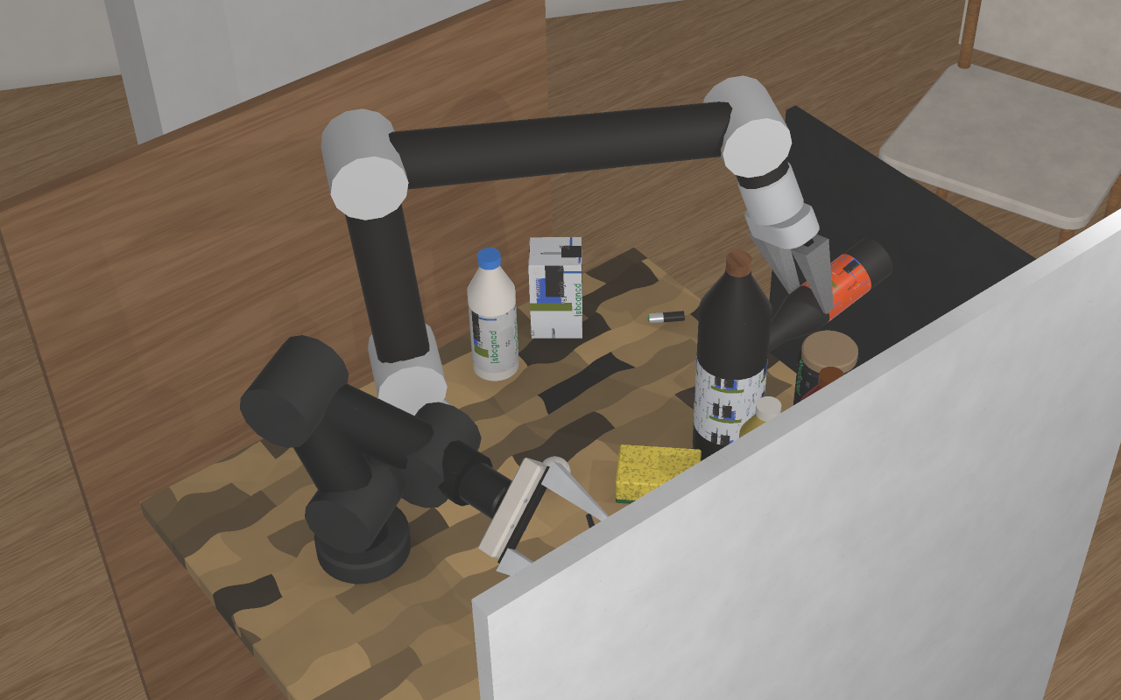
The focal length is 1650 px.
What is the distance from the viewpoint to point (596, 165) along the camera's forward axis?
1942 mm

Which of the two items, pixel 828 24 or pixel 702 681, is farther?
pixel 828 24

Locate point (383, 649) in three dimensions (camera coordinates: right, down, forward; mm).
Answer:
(-206, 348, 1920)

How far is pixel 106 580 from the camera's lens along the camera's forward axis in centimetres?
316.9

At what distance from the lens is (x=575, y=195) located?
4026mm

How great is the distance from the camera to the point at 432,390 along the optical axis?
2.054 metres

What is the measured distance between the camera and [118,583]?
247.8 cm

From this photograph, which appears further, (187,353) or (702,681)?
(187,353)

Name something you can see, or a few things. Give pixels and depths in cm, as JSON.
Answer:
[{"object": "bottle", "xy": [845, 290], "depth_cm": 215.1}]

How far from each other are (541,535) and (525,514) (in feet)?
0.445

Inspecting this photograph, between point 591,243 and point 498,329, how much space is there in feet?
5.662

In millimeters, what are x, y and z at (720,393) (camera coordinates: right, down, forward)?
(197, 53, 2036)

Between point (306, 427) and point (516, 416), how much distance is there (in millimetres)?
425

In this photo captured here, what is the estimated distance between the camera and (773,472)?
4.448ft

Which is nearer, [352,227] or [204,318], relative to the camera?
[352,227]

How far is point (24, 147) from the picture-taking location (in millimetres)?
4218

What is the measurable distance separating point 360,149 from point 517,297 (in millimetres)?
910

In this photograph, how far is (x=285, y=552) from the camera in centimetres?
203.1
